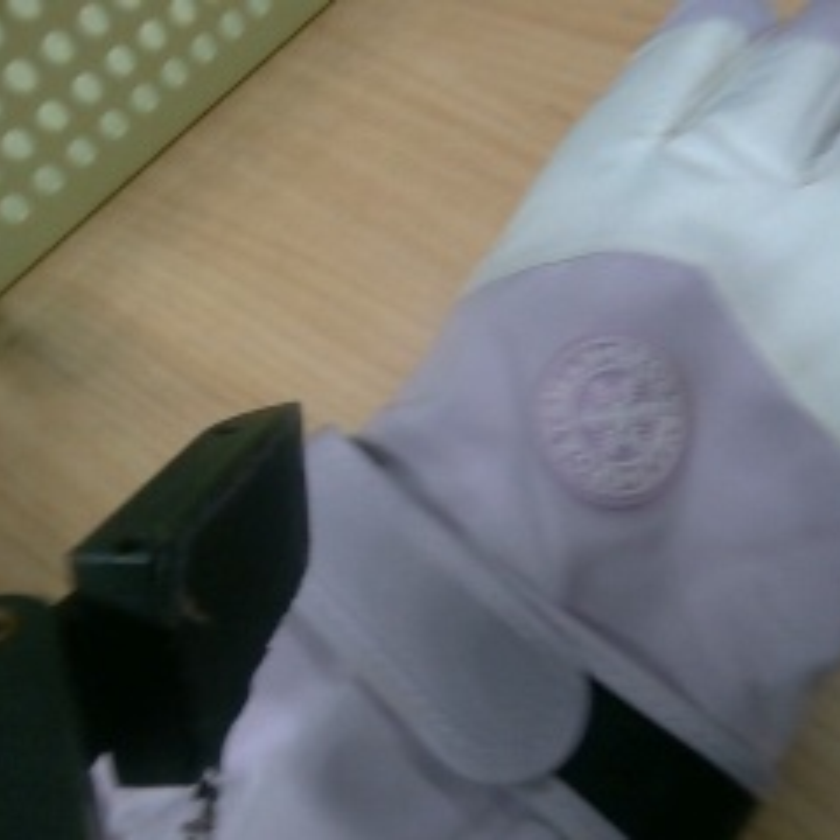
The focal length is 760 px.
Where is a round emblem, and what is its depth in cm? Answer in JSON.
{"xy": [610, 397], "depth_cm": 13.0}
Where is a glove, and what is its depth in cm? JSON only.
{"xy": [568, 628], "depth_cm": 12.0}
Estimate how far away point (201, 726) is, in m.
0.070
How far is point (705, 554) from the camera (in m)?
0.128
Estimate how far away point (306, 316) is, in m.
0.241
